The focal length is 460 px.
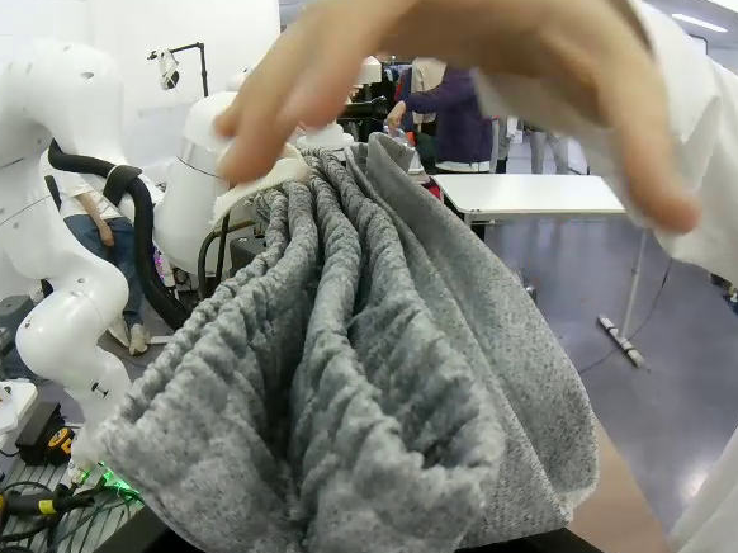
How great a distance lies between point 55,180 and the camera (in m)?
2.507

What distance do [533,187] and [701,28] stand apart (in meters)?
4.574

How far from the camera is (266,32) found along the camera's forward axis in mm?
3441

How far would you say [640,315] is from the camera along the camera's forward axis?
8.138 ft

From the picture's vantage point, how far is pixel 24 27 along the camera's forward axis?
2.318 m

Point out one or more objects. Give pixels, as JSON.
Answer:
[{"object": "ribbed elastic waistband", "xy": [346, 355]}]

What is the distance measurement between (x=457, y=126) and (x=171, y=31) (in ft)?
8.692

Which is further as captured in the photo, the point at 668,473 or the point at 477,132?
the point at 477,132

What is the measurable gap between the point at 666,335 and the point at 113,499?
2714mm

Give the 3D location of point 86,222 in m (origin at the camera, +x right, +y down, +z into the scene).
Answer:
(-1.740, -0.346, 2.462)

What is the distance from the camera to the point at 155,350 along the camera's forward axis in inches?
99.64

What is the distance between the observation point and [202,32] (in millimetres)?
3319

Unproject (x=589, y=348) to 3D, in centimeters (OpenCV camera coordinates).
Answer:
(118.0, 37.6, 225.3)

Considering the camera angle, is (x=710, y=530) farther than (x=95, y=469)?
No

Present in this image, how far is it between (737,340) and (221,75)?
426.5 cm

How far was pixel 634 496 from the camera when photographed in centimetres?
50.4

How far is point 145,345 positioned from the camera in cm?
252.8

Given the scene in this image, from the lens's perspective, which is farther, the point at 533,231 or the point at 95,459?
the point at 533,231
